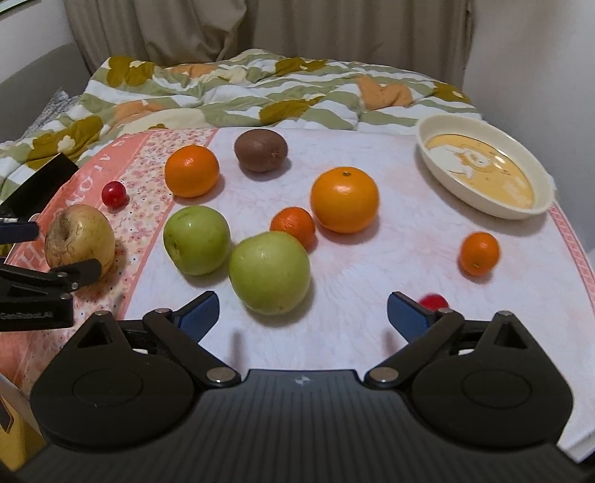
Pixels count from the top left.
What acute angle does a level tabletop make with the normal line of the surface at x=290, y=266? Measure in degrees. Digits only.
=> 56
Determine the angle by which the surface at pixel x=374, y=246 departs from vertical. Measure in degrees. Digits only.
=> 90
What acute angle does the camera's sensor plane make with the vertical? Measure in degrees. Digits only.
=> 53
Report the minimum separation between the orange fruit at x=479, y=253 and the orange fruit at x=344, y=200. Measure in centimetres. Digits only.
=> 8
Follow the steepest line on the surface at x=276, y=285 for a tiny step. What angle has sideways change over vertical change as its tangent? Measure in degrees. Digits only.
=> 47
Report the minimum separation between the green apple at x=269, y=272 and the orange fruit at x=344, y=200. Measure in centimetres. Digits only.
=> 4
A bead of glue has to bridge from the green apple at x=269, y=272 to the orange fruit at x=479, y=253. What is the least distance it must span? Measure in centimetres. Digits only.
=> 13
